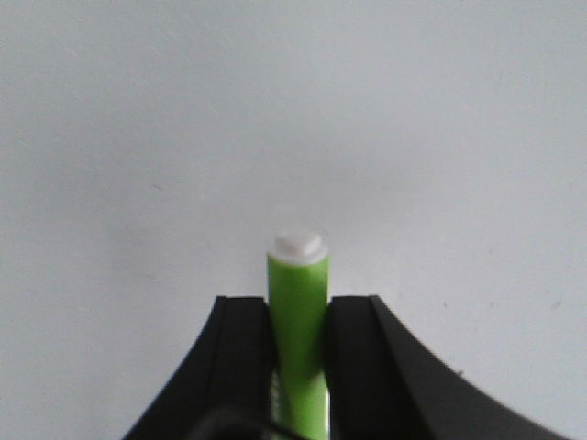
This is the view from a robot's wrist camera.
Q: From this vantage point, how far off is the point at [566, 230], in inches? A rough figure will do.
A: 8 in
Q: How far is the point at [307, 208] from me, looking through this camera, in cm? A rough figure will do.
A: 19 cm
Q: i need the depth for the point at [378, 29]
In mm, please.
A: 183 mm
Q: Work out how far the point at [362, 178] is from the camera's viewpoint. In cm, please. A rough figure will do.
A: 19 cm
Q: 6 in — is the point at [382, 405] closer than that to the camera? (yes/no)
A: yes
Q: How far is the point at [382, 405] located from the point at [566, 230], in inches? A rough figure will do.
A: 6 in
